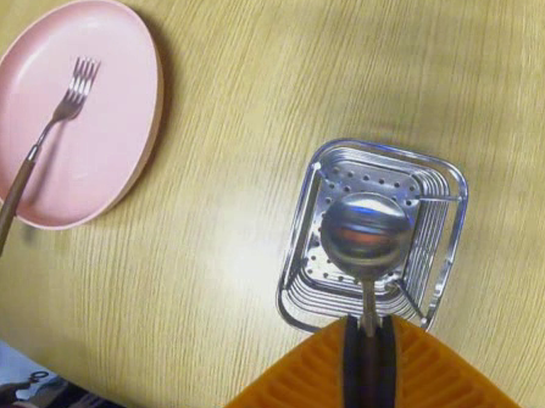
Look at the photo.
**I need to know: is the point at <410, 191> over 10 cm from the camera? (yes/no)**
Yes

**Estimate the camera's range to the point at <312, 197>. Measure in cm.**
26 cm

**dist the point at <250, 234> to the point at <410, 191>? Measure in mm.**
111 mm

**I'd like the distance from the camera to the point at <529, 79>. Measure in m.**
0.23 m

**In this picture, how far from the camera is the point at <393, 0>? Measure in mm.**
249 mm

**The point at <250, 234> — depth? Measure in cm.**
27 cm

